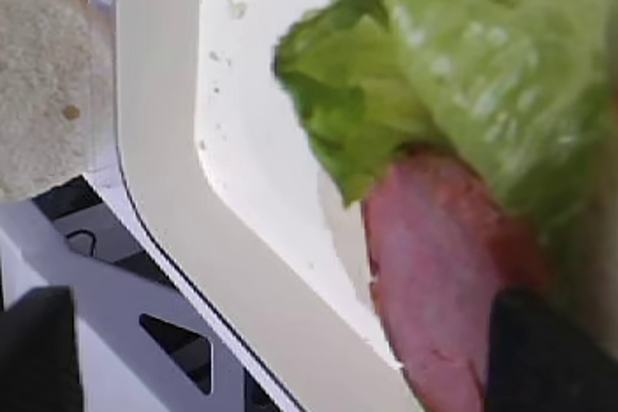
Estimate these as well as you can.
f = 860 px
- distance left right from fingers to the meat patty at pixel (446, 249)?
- right by 29 millimeters
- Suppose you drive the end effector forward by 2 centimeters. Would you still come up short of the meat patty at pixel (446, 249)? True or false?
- true
